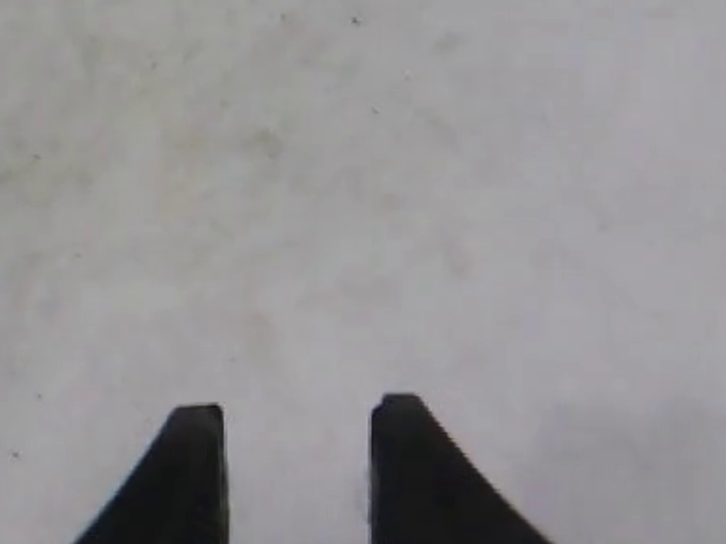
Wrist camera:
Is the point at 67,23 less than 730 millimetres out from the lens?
Yes
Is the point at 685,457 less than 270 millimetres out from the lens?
Yes
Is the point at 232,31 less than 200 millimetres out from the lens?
No
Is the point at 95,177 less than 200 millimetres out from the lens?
No
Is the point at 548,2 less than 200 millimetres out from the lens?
No
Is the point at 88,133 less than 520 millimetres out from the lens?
Yes
